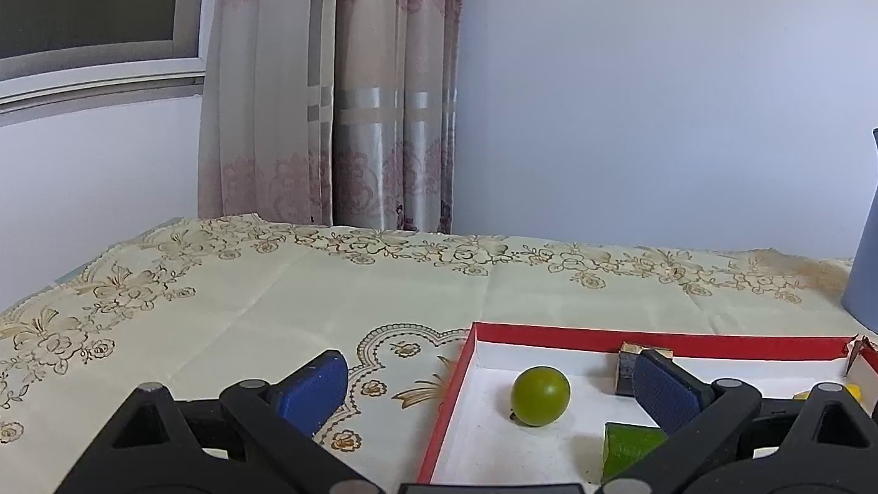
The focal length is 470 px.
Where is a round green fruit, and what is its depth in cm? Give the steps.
Position in the image: (541, 396)
Edge pixels: (509, 396), (570, 396)
Size in pixels = 570 - 509 = 61 px
True size: about 3.4 cm
Depth = focal length * true size / size in pixels = 470 * 3.4 / 61 = 26.2 cm
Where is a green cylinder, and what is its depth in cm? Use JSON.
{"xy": [626, 449], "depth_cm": 20.1}
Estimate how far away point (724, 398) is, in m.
0.089
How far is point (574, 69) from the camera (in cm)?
108.7
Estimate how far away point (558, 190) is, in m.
1.188
